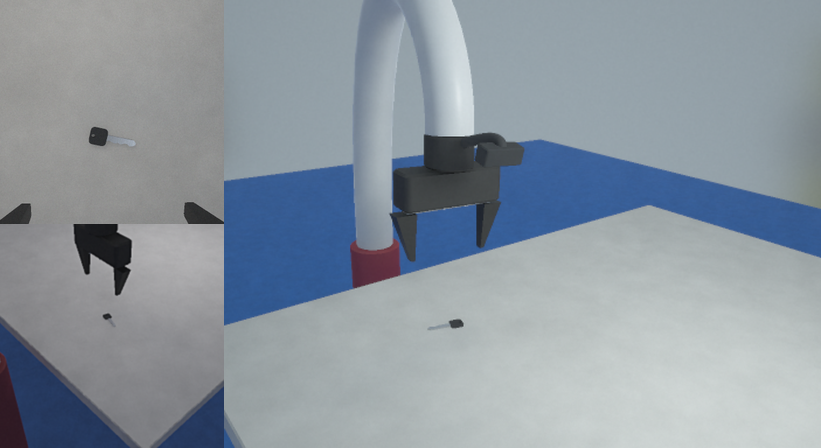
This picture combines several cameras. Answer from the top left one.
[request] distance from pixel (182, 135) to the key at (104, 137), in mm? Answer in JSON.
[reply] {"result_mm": 88}
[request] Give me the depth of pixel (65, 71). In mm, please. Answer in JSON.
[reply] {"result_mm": 249}
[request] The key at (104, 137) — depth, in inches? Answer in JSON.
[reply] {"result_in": 10.4}
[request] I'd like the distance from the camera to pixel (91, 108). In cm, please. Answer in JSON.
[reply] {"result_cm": 25.9}
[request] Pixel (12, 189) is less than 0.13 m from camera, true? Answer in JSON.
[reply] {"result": false}
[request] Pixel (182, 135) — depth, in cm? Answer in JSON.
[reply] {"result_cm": 27.6}
